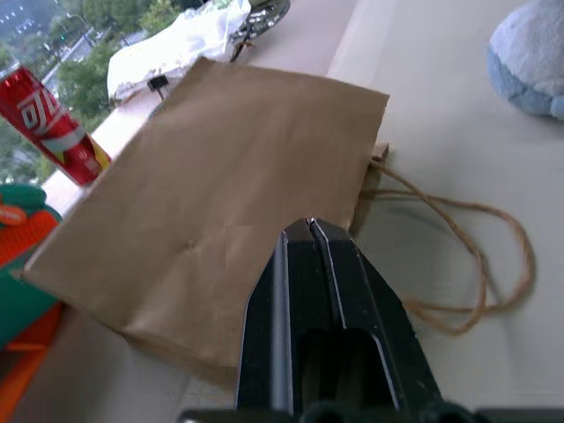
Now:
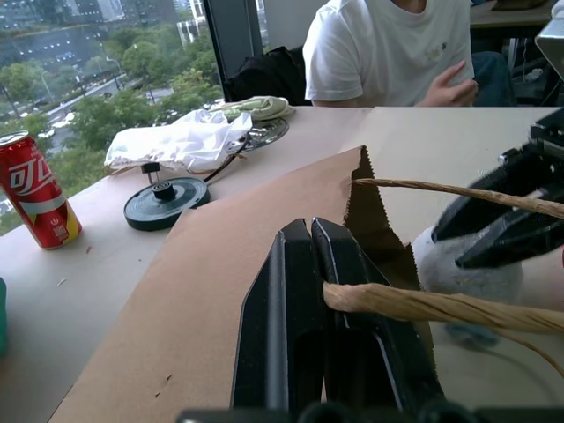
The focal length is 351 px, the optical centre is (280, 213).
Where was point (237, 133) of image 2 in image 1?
[237, 20]
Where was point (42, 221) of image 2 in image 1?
[71, 158]
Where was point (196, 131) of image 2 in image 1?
[193, 30]
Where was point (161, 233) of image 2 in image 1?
hidden
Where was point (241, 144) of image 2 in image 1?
[243, 34]
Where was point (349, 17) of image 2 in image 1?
out of view
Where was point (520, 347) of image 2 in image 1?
out of view
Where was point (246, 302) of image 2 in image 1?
on the gripper
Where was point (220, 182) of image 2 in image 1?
hidden
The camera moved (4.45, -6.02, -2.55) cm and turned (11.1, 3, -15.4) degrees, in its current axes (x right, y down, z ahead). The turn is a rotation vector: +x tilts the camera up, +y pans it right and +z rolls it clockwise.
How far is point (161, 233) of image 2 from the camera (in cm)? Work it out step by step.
Match in image 1: hidden, so can't triangulate
Depth ≈ 42.2 cm
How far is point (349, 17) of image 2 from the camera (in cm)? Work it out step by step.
Match in image 1: out of view, so can't triangulate
Depth ≈ 81.9 cm
